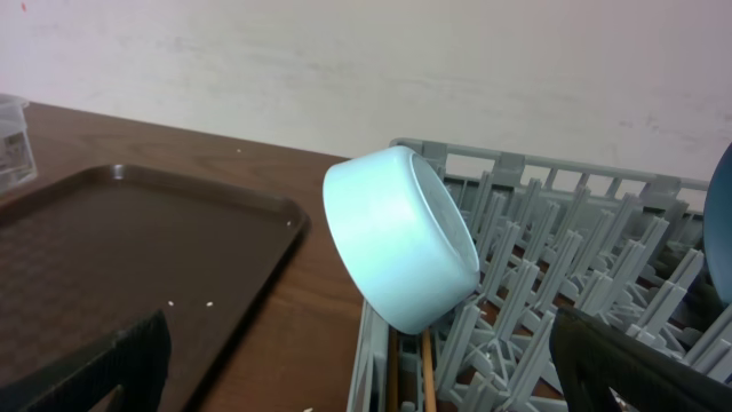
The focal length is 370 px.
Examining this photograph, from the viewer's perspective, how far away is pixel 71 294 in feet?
1.026

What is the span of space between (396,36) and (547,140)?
0.274 meters

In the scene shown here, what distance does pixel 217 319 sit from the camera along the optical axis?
1.012ft

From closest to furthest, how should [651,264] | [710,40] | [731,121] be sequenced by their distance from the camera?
[651,264]
[710,40]
[731,121]

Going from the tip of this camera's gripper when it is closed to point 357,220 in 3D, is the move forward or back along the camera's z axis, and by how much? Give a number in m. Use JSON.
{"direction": "forward", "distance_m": 0.098}

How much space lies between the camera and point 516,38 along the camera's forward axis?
1.661 ft

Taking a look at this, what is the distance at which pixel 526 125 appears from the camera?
1.821ft

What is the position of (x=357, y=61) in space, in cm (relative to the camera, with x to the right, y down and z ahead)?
(-0.8, -21.5, 55.8)

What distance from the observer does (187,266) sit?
1.181 feet

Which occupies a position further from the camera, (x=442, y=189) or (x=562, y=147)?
(x=562, y=147)

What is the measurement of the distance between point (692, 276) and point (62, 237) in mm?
589

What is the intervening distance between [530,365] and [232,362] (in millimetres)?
213

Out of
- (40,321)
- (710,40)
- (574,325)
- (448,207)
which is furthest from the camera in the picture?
(710,40)

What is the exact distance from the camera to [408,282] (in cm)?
18.9

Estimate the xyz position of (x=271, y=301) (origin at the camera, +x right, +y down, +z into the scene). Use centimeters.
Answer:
(-8.2, 8.8, 33.4)

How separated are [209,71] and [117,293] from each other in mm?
413

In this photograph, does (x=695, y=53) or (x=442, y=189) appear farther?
(x=695, y=53)

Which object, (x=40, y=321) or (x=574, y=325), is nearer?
(x=574, y=325)

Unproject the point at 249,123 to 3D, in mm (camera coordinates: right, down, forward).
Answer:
(-193, -139, 634)

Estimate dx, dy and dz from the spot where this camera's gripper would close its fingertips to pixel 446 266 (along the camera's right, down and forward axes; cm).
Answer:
(4.3, -0.3, 9.5)

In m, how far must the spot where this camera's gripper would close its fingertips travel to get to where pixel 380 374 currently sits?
0.094

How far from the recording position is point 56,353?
26.5cm

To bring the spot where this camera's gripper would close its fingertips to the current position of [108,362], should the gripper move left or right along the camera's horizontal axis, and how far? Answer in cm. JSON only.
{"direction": "left", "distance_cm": 4.8}

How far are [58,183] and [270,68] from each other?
1.065 ft

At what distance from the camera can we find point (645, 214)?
45.5 centimetres

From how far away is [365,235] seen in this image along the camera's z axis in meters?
0.190

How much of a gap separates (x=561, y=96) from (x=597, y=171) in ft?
0.485
